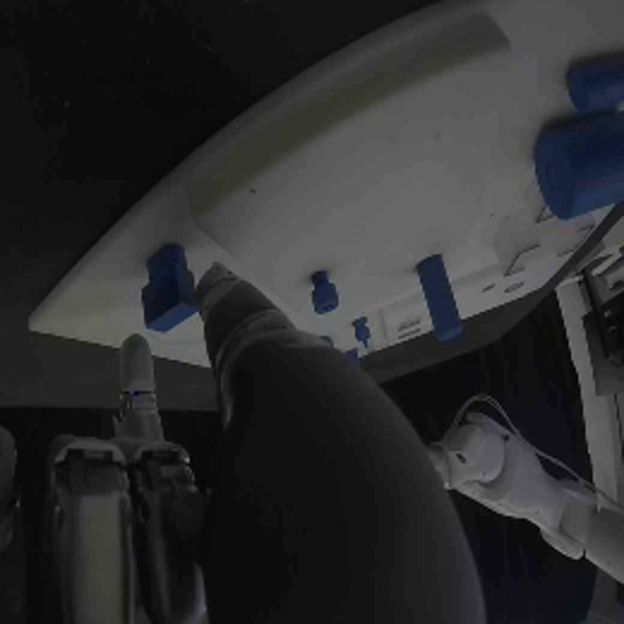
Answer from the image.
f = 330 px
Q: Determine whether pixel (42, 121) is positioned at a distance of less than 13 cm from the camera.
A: yes
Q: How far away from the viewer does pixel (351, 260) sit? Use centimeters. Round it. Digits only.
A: 17
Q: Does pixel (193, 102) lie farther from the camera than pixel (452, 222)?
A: no
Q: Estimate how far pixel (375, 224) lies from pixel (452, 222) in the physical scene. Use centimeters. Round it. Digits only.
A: 5
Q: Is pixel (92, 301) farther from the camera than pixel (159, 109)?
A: yes
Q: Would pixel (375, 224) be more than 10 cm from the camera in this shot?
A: yes
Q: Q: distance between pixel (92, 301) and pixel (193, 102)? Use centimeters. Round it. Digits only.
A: 10
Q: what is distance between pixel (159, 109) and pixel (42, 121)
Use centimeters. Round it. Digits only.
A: 4
